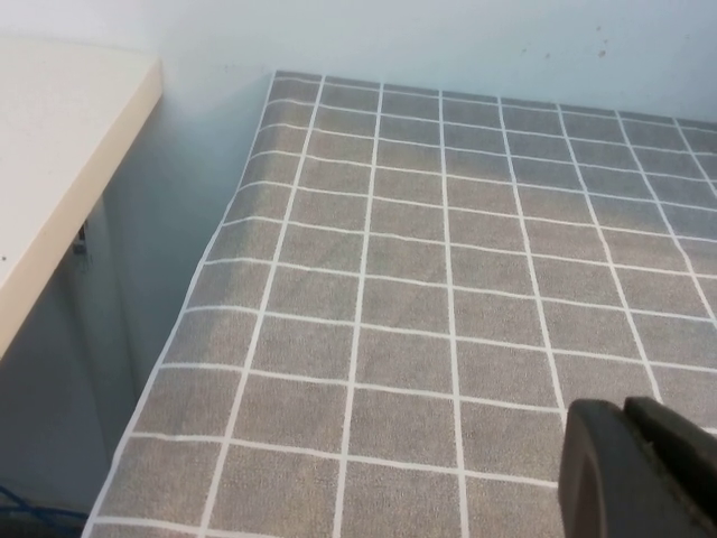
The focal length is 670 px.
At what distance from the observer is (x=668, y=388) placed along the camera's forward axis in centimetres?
33.8

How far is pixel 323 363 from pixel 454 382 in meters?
0.065

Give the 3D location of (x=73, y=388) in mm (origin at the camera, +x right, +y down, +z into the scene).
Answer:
(-318, 125, 773)

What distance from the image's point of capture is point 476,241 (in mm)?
423

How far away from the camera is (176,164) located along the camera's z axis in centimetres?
65.3

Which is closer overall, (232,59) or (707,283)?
(707,283)

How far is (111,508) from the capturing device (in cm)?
26.1

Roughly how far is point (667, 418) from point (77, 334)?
0.698 metres

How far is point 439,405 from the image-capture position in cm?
31.8

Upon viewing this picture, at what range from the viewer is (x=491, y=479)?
0.949ft

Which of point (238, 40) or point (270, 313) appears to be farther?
point (238, 40)

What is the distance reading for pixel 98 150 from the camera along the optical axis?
18.60 inches

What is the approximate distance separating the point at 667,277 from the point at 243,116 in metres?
0.384

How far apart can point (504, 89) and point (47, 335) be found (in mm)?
524

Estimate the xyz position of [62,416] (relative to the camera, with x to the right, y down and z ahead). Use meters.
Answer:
(-0.346, 0.164, 0.808)

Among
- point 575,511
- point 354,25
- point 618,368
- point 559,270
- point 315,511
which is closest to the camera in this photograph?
point 575,511

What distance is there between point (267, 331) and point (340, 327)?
3.8 centimetres

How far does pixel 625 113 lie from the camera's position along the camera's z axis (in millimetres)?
584

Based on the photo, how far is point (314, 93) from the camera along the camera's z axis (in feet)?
1.848

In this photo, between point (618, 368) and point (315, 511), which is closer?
point (315, 511)

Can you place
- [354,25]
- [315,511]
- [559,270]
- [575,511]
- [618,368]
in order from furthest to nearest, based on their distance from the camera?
[354,25], [559,270], [618,368], [315,511], [575,511]

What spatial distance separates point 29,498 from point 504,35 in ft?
2.714

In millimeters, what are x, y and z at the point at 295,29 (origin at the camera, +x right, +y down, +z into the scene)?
(-49, -207, 566)
